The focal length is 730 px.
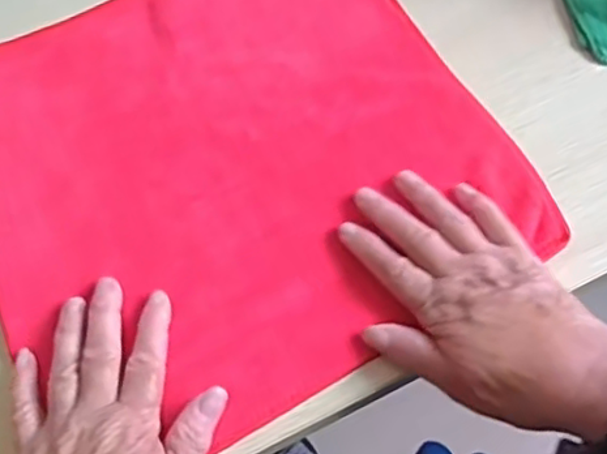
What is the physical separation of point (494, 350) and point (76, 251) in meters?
0.250

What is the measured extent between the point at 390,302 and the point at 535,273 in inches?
3.15

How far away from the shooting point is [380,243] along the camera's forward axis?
0.418m

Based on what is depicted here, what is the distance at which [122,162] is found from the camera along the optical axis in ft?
1.545

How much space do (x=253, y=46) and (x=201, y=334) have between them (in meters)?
0.207

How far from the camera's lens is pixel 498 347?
1.192ft

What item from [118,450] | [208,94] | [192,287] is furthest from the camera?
[208,94]

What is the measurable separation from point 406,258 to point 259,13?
221 mm

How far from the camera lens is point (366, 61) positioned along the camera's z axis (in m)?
0.481

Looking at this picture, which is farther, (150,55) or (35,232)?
(150,55)

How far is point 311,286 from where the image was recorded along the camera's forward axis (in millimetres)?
422

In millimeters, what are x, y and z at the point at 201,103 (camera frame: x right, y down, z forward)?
(-67, -82, 485)

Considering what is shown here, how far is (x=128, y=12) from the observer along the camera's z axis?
1.700 ft

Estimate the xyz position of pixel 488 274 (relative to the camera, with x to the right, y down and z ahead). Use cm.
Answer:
(9.9, 2.5, 39.0)

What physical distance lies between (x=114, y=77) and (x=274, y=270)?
0.181 metres

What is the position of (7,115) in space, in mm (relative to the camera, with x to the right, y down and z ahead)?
(-197, -75, 493)

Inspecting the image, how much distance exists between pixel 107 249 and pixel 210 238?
0.062 m

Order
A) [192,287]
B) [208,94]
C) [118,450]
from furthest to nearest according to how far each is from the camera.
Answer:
[208,94], [192,287], [118,450]

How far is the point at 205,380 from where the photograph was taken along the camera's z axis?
0.404 m

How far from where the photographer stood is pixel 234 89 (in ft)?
1.599

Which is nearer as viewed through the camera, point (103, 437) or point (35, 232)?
point (103, 437)

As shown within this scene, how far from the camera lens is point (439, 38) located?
0.526 meters
